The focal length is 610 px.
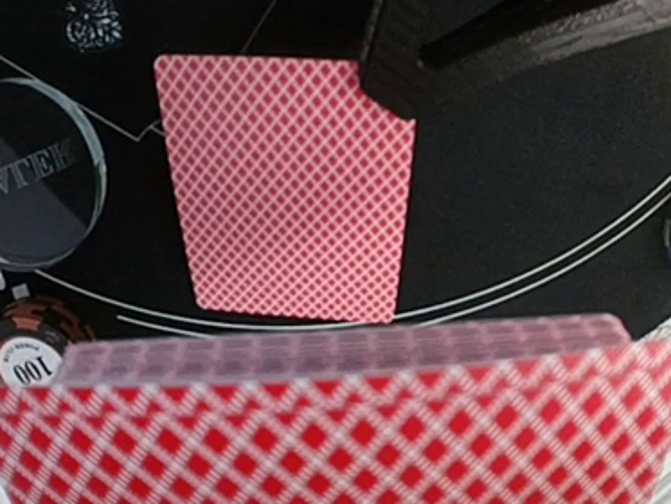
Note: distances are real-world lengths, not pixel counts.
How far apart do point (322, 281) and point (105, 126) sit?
8.0cm

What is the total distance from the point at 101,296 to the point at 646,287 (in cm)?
19.2

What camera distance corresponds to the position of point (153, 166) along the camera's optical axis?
176 millimetres

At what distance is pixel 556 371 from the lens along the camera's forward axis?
0.149 feet

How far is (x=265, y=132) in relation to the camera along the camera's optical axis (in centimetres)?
14.3

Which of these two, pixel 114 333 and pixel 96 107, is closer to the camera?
pixel 96 107

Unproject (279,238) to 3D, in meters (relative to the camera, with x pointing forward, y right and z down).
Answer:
(0.157, -0.014, -0.003)

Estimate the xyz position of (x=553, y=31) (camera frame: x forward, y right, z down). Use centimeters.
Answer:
(11.0, 4.3, -4.3)

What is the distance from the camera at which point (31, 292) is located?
188 mm

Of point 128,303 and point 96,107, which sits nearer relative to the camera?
point 96,107

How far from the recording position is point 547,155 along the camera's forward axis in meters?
0.183

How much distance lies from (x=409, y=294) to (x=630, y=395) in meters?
0.151

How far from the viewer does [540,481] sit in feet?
0.164

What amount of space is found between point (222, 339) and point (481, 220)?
0.479 feet

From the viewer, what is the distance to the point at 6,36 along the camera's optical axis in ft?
0.514

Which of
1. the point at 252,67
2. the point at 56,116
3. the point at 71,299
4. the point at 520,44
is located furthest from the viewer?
the point at 71,299

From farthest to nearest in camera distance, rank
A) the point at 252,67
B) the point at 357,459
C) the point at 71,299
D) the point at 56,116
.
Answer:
the point at 71,299, the point at 56,116, the point at 252,67, the point at 357,459

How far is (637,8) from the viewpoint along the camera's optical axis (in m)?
0.098

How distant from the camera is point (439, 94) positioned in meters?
0.128

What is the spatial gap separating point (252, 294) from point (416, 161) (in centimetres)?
6.3

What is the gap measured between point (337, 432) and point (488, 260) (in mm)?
158

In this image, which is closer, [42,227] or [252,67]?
[252,67]

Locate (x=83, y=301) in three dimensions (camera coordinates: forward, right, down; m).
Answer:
(0.191, -0.084, 0.017)
